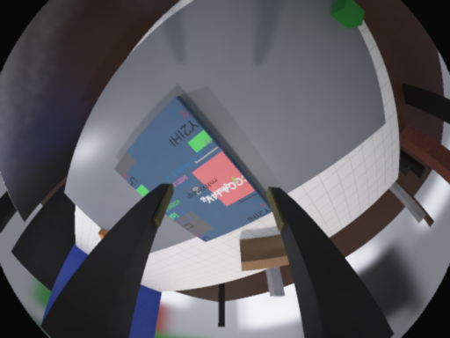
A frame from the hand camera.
Is 60 millimetres more than the distance from the fingertips to the book? Reply YES or NO. NO.
Is 200 millimetres more than the distance from the fingertips to the spot at x=199, y=262? Reply YES or NO. NO.
Is 92 millimetres more than the distance from the fingertips to the block at x=263, y=253? Reply YES or NO. NO.
Is 100 millimetres more than the distance from the fingertips to the spot at x=206, y=60? Reply YES or NO. NO.
Is 70 millimetres more than the distance from the fingertips to the spot at x=211, y=121? Reply YES or NO. NO.
